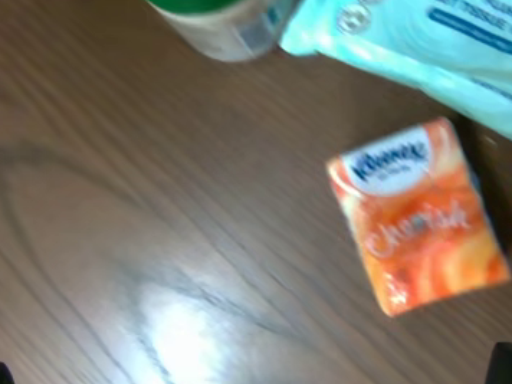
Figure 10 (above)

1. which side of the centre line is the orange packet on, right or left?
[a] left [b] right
b
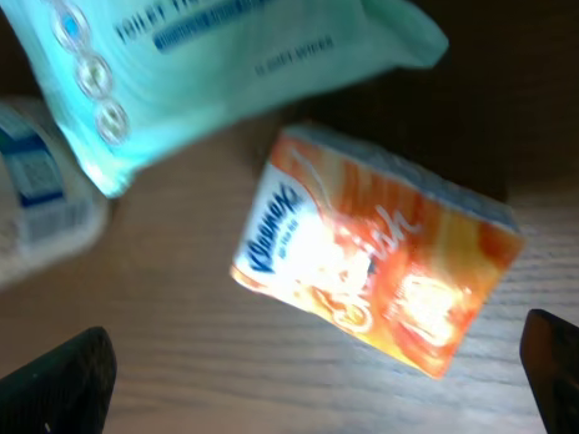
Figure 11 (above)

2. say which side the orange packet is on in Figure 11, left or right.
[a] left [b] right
b
